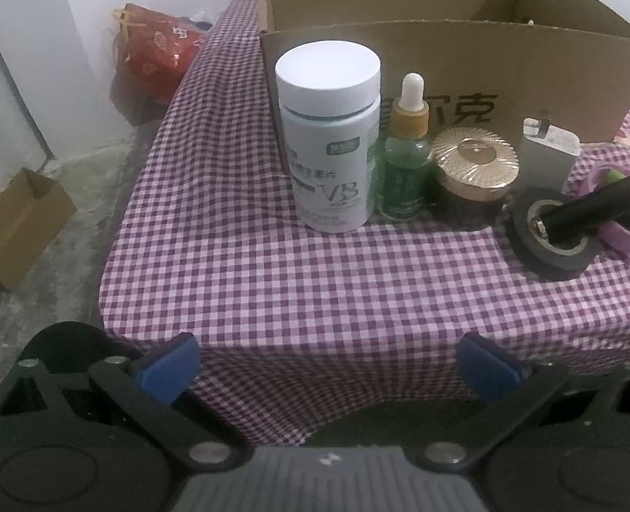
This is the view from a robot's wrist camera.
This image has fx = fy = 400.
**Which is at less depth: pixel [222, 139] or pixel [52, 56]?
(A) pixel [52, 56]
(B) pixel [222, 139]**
B

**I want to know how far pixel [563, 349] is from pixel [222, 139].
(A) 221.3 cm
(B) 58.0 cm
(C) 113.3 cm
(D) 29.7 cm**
D

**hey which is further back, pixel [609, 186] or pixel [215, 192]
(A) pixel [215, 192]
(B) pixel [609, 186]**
A

